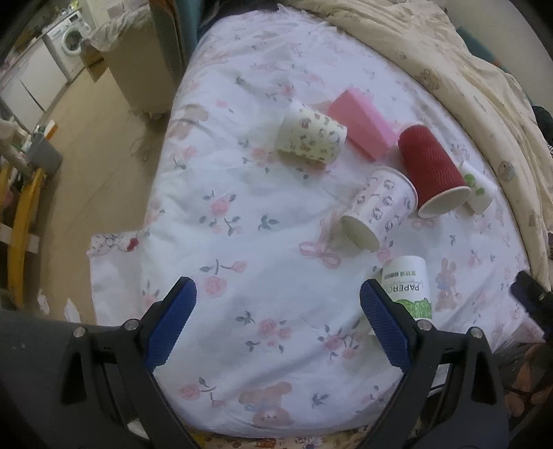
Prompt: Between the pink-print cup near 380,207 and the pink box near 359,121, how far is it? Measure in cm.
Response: They're about 12.7 cm apart.

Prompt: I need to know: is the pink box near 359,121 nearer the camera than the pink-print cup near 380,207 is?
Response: no

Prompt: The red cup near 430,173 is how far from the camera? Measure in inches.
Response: I'd say 8.3 in.

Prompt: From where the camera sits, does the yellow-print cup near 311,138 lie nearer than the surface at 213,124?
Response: yes

